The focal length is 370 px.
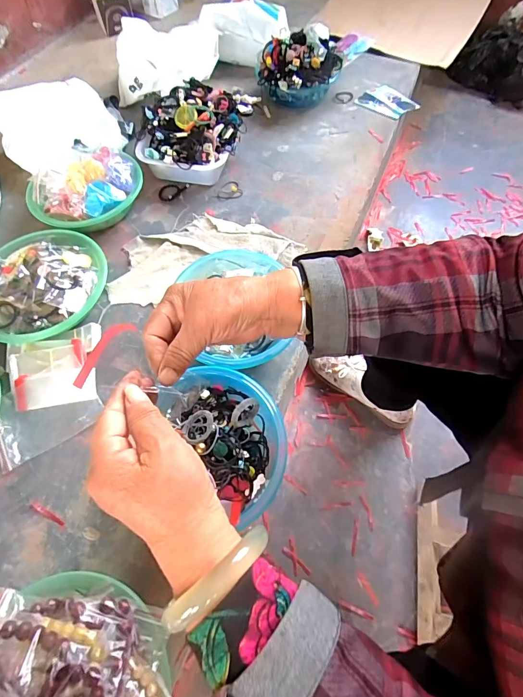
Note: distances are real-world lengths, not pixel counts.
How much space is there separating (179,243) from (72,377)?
0.337 m

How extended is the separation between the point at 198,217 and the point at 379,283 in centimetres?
60.1

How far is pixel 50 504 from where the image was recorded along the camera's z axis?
1.834 feet

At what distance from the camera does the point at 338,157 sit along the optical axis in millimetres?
887

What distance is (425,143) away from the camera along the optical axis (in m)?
1.197

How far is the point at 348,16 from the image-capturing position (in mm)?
1231

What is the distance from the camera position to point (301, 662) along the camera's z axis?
206mm

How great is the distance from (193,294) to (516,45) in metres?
1.614

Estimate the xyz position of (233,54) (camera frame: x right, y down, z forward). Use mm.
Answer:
(-86, -913, 1044)

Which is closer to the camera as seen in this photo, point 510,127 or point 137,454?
point 137,454

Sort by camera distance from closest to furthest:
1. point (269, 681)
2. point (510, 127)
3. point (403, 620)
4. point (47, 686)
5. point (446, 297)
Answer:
point (269, 681), point (446, 297), point (47, 686), point (403, 620), point (510, 127)

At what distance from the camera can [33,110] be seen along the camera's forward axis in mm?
846

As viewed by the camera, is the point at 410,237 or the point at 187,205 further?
the point at 410,237

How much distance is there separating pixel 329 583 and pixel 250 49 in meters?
1.351

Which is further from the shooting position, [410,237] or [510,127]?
[510,127]

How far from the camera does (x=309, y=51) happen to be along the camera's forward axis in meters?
0.850

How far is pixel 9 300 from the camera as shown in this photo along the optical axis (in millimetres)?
623

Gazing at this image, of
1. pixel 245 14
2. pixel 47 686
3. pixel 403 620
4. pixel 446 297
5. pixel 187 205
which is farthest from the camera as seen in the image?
pixel 245 14

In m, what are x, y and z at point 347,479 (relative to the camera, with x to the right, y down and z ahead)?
(0.169, 0.249, 0.763)

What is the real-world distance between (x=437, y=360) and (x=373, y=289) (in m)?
0.094

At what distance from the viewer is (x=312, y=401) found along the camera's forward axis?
2.677 feet

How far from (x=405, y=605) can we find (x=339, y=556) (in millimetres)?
121

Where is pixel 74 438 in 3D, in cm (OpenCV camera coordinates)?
(-30.1, 13.8, 60.1)
